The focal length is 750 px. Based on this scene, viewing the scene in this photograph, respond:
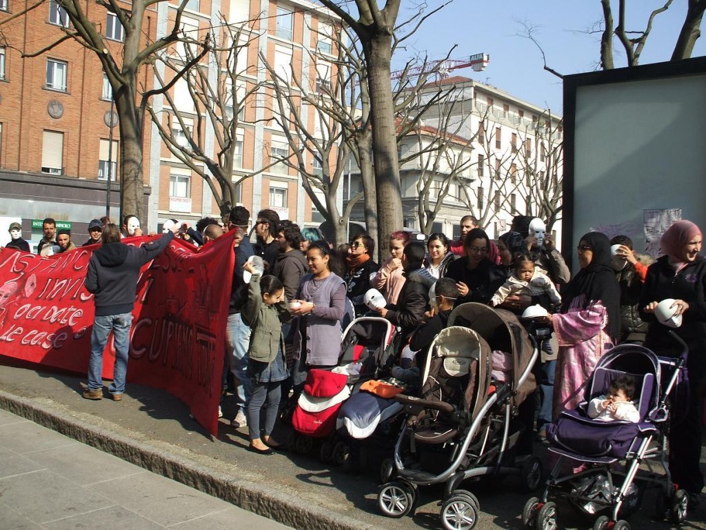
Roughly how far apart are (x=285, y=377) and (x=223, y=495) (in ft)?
4.45

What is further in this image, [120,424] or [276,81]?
[276,81]

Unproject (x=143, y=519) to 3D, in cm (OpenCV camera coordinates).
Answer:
(-145, 176, 515)

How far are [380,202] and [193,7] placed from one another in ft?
135

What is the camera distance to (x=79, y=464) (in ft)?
21.0

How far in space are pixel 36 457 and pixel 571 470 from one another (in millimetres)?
4502

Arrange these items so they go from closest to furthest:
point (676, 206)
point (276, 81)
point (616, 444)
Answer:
point (616, 444), point (676, 206), point (276, 81)

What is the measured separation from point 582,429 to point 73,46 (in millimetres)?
39006

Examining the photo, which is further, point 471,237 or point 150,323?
point 150,323

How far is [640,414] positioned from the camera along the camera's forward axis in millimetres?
4895

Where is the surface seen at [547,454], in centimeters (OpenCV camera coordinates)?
(164, 159, 626)

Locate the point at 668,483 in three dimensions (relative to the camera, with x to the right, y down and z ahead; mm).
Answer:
(2043, 1414, 4828)

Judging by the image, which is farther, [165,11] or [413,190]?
[413,190]

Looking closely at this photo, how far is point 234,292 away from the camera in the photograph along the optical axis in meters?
7.34

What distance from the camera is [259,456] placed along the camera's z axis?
645cm

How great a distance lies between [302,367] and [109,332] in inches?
108

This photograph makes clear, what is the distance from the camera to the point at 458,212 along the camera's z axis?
6738 centimetres

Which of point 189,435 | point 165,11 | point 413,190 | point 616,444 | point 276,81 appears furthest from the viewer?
point 413,190

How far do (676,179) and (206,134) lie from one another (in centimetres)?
4218

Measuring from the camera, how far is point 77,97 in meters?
38.3

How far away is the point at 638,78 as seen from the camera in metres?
8.67

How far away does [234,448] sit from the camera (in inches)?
261

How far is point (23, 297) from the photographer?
10.5 metres
